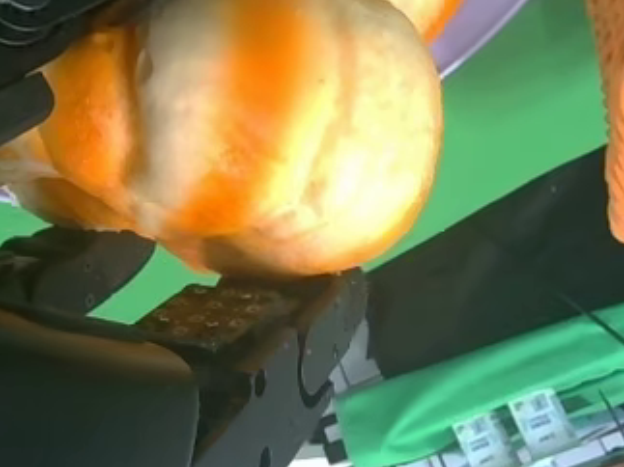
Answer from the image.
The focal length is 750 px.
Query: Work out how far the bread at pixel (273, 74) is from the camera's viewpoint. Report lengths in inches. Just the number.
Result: 3.9
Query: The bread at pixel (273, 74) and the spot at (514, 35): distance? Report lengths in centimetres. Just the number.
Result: 21.7
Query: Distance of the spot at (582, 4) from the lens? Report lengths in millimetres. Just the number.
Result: 289
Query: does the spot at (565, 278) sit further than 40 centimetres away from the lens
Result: yes
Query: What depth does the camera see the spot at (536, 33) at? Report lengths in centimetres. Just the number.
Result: 29.6
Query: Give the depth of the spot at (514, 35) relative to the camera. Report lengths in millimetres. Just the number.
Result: 292
